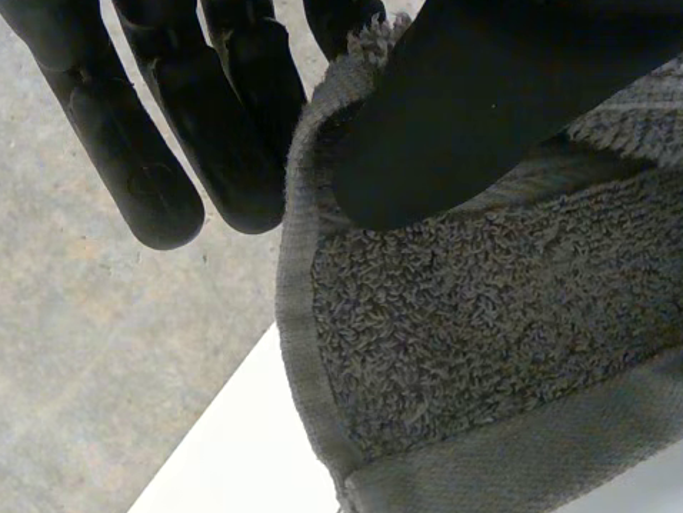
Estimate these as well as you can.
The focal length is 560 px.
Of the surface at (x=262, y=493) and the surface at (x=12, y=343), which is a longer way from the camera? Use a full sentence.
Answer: Out of the surface at (x=262, y=493) and the surface at (x=12, y=343), the one further from the camera is the surface at (x=12, y=343).
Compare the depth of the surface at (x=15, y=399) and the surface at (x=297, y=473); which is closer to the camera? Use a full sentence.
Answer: Of the surface at (x=15, y=399) and the surface at (x=297, y=473), the shallower in depth is the surface at (x=297, y=473).
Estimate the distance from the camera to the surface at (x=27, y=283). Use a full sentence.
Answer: The distance from the camera to the surface at (x=27, y=283) is 508 mm.
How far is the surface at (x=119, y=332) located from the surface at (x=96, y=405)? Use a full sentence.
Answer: The surface at (x=119, y=332) and the surface at (x=96, y=405) sit about 73 mm from each other.
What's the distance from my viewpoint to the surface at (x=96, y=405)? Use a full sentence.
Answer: The z-distance from the camera to the surface at (x=96, y=405) is 537 mm.
